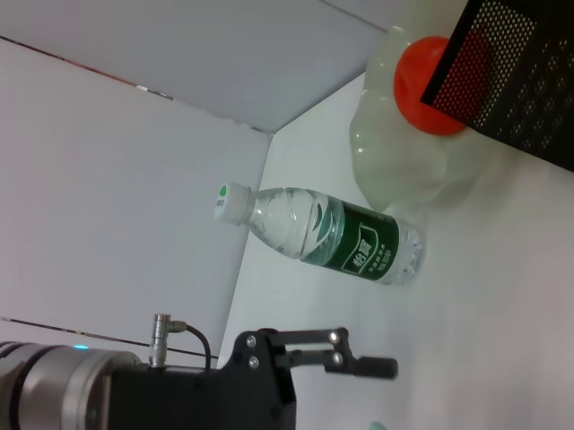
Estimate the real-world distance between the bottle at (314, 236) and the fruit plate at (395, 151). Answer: 132 mm.
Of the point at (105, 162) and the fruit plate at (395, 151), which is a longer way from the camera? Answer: The point at (105, 162).
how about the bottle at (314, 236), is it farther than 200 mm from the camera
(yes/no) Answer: Yes.
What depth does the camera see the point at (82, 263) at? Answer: 842 mm.
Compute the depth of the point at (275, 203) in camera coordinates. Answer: 429 mm.
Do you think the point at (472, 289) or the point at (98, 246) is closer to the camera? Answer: The point at (472, 289).
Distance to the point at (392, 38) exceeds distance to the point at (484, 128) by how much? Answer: 249 mm.
